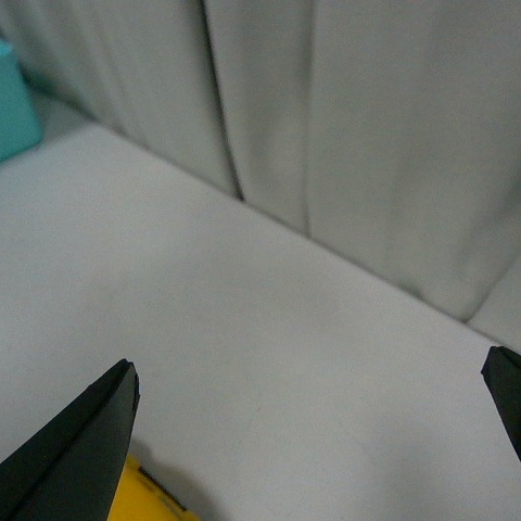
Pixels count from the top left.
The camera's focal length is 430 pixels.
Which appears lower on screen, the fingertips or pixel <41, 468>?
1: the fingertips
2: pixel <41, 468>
2: pixel <41, 468>
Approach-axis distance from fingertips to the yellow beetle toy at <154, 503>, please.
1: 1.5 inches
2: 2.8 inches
2: 2.8 inches
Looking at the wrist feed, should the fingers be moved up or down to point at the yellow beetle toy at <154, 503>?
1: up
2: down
2: down
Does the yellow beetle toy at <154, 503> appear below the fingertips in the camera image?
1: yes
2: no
1: yes
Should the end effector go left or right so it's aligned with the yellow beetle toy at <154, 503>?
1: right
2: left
2: left
